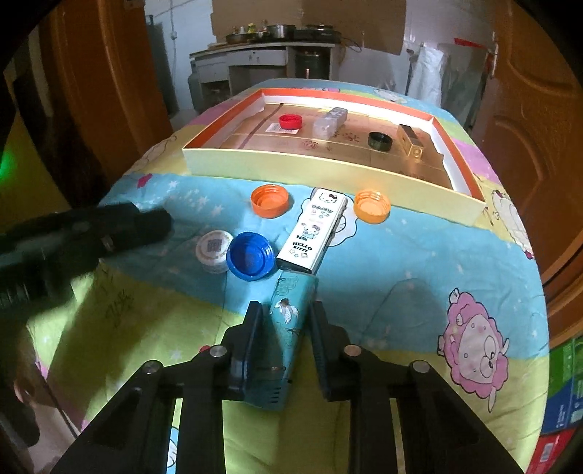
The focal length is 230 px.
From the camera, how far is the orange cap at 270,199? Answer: About 0.18m
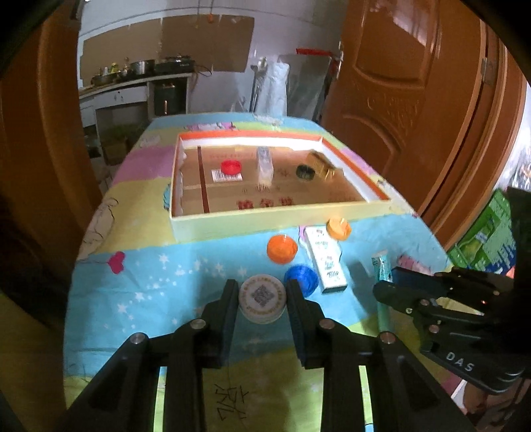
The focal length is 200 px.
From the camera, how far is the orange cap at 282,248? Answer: About 0.20m
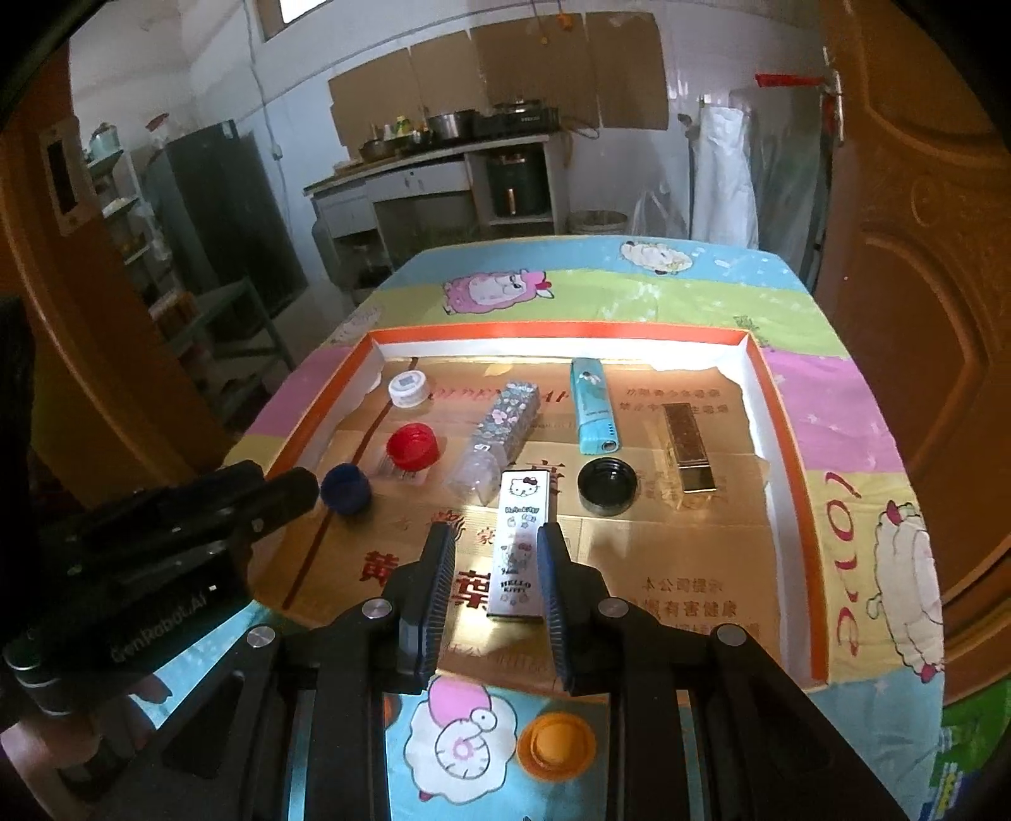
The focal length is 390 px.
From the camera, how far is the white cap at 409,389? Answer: About 0.27m
